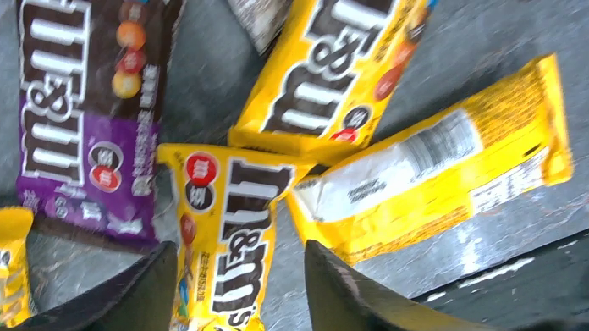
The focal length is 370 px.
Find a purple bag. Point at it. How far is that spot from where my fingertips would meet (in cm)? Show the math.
Where the fingertips would meet: pixel (238, 250), depth ~ 14.9 cm
Purple bag: pixel (96, 42), depth ~ 11.8 cm
Ahead = object depth - fingertip depth = 11.8 - 14.9 = -3.1 cm
Right of the fingertips ~ -4.6 cm
Down from the fingertips ~ -7.1 cm
Total distance = sqrt(ahead**2 + right**2 + down**2) = sqrt((-3.1)**2 + (-4.6)**2 + (-7.1)**2) = 9.0 cm
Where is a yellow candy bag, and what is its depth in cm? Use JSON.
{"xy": [231, 181], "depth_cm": 13.9}
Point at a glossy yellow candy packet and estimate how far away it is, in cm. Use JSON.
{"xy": [485, 151], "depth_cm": 15.7}
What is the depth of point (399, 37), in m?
0.13
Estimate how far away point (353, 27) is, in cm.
12.1
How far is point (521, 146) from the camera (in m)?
0.16
